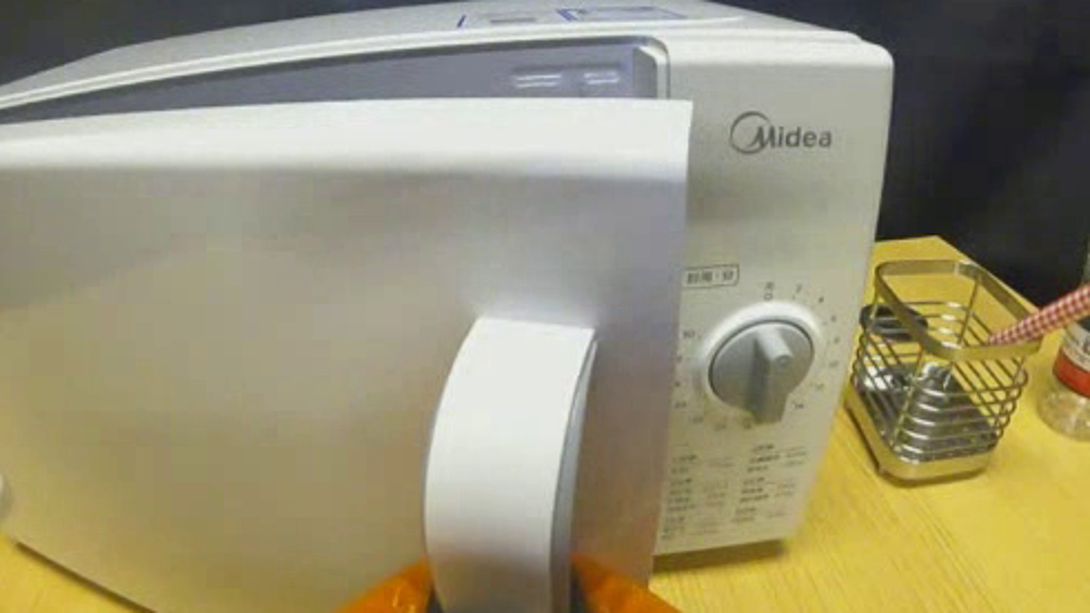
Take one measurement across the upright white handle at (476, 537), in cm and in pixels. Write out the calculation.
Real span: about 2.3 cm
Endpoints: (425, 533), (572, 545)
Span in the image = sqrt((572 - 425)^2 + (545 - 533)^2) = 147 px
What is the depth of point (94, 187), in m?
0.131
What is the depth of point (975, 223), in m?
0.594
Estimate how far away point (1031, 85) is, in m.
0.524
